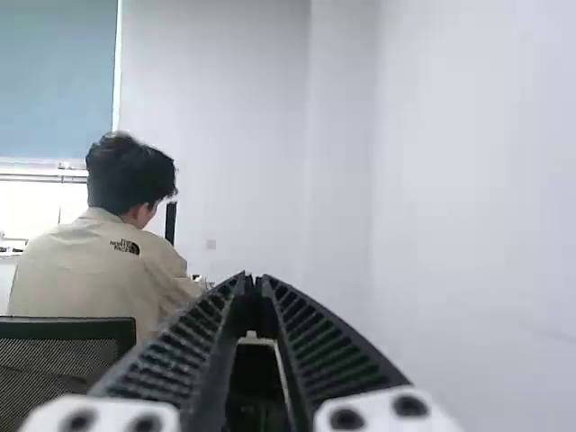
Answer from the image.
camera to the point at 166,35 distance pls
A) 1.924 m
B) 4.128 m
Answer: A)
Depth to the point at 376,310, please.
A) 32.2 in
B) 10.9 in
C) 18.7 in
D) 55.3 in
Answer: D)
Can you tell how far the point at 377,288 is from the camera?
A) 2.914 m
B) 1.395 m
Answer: B)
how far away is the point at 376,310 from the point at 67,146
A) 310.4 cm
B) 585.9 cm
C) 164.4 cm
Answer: C)
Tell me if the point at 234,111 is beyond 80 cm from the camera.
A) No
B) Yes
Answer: B)
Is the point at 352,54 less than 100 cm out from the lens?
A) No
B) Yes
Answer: A)
